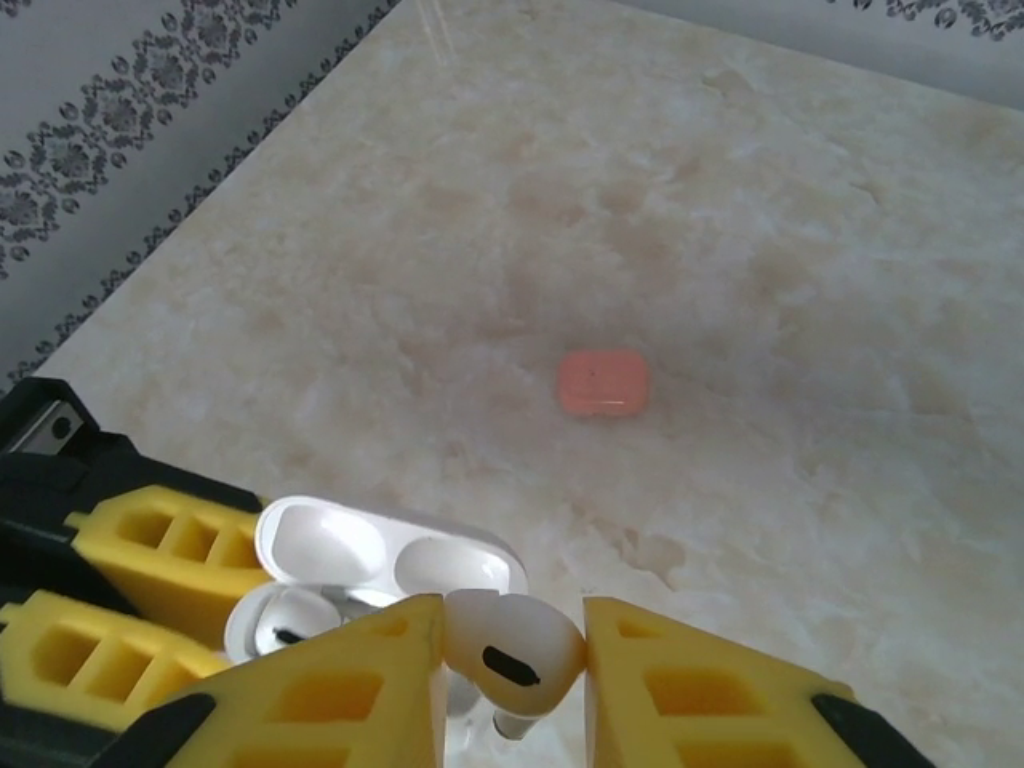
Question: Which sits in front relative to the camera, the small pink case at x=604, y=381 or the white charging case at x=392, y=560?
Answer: The white charging case.

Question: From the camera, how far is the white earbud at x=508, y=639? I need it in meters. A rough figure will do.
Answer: Around 0.08 m.

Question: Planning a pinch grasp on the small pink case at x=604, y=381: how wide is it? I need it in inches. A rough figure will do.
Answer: Around 2 in.

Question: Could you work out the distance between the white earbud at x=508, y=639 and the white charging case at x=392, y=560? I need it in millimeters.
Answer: Around 55 mm.

